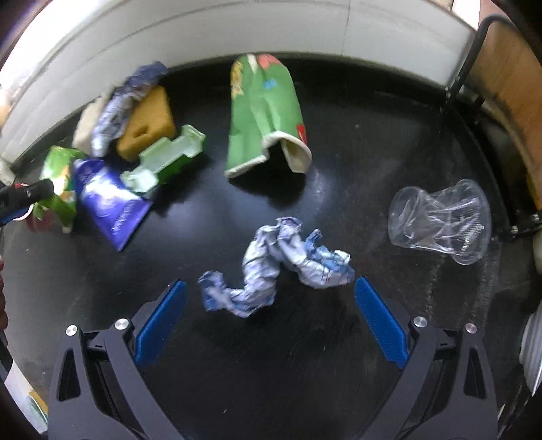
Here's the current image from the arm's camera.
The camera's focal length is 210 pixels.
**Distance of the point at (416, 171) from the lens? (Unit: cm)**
It's roughly 17.1 centimeters from the lens.

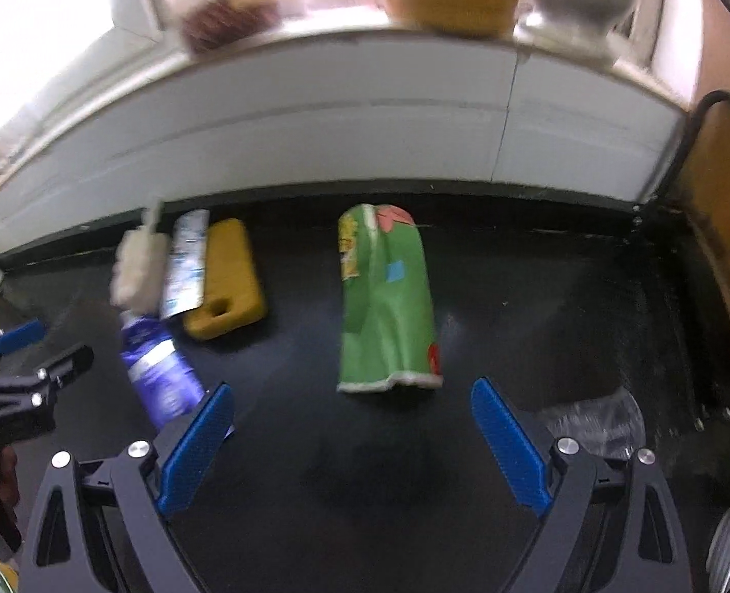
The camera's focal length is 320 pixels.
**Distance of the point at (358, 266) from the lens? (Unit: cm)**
It's roughly 21.2 centimeters from the lens.

